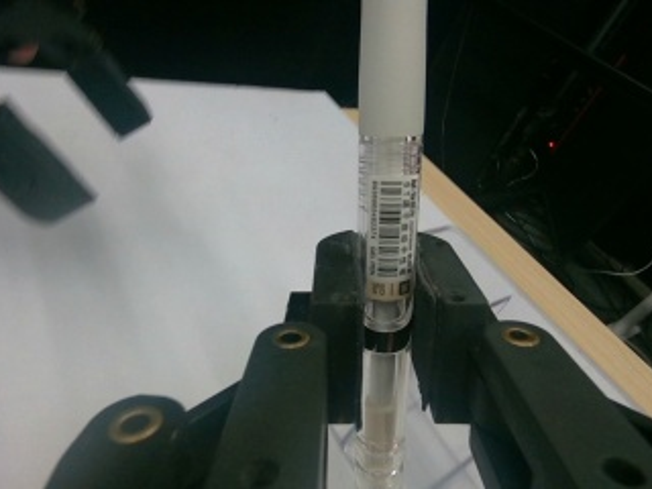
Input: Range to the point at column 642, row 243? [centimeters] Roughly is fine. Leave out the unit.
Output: 167
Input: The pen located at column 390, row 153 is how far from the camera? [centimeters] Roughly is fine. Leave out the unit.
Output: 7
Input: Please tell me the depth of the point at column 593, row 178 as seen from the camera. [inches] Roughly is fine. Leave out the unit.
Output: 60
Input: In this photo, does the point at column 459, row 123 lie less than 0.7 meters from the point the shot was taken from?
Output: nope
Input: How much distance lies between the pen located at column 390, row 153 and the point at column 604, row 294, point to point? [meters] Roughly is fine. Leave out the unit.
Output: 1.87
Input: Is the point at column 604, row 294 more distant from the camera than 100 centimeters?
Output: yep
